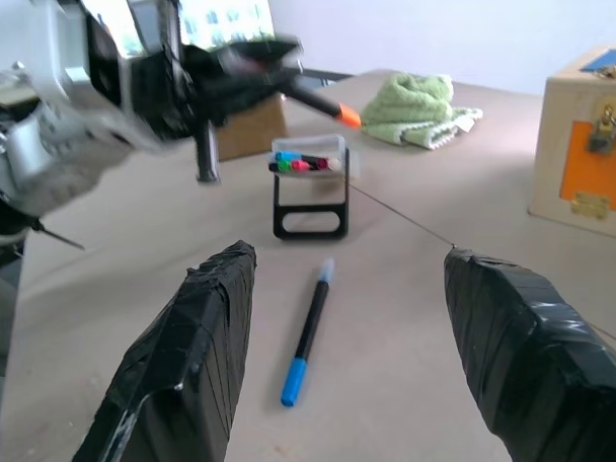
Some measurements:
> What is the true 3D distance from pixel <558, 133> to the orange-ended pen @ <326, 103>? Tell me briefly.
That's roughly 0.194 m.
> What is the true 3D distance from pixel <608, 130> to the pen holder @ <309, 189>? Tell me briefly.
That's roughly 0.312 m.
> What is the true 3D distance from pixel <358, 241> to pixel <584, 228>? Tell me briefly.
That's roughly 0.202 m.
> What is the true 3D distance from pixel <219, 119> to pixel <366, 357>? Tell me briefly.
That's roughly 0.196 m.
